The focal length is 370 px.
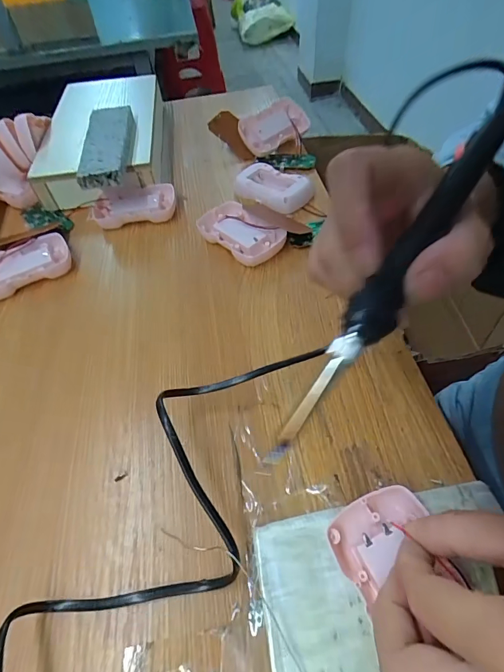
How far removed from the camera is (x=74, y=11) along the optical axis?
0.789 m

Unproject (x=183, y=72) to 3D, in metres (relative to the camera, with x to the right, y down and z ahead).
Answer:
(-0.352, -1.354, 1.914)

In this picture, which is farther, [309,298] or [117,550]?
[309,298]

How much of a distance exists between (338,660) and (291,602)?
0.099ft

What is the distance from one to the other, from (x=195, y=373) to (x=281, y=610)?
0.523 ft

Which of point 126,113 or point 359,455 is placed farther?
point 126,113

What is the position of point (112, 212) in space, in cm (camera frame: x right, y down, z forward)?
(-15.1, -13.4, 40.4)

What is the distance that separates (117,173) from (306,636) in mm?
396

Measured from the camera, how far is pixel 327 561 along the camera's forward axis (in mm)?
198

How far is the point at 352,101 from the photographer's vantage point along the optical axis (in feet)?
7.445

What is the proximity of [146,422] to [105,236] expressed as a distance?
0.778ft

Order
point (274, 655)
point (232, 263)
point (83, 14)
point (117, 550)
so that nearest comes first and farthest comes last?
1. point (274, 655)
2. point (117, 550)
3. point (232, 263)
4. point (83, 14)

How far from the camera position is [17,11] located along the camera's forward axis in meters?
0.802

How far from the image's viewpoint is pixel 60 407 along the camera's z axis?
28.2 centimetres

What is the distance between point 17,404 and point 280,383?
0.665 feet

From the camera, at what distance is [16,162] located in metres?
0.430

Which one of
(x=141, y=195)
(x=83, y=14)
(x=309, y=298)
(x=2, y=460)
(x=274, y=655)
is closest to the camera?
(x=274, y=655)

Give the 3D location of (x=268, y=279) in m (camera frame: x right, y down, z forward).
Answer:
(0.015, -0.053, 0.346)

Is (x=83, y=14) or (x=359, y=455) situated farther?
(x=83, y=14)

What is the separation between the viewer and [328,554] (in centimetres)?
20.1

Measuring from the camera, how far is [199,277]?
36.3 cm

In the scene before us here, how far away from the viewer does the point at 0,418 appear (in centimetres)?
28.0

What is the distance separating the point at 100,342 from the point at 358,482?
22.8 centimetres
